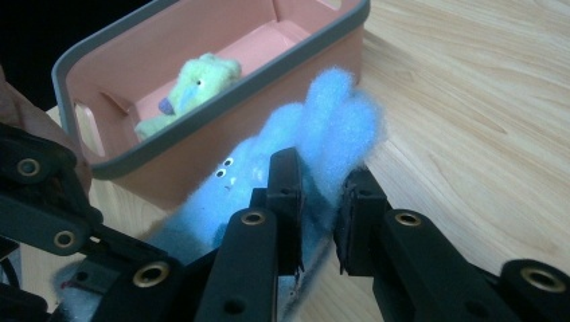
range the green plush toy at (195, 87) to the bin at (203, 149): 3 inches
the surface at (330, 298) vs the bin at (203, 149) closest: The surface at (330, 298)
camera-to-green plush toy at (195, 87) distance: 11 inches
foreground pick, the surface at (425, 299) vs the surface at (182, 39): The surface at (425, 299)
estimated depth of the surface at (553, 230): 7 inches
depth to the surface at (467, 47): 11 inches
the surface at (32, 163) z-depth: 3 inches
